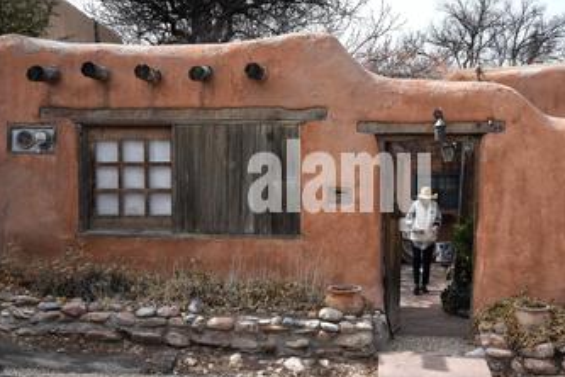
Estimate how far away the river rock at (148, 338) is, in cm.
666.0
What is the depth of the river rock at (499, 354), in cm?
646.1
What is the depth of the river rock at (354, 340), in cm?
654.3
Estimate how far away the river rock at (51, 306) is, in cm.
677.7
